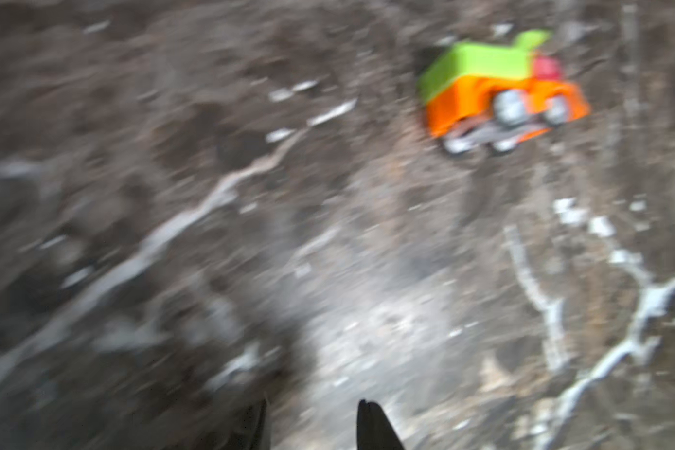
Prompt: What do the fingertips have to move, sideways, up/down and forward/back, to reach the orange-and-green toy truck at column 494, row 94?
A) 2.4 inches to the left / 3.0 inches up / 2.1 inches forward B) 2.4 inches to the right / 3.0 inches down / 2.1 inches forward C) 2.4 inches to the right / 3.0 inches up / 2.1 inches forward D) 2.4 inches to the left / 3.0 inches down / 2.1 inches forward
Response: C

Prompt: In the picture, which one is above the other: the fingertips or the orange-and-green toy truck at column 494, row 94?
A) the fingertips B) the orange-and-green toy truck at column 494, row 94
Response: B

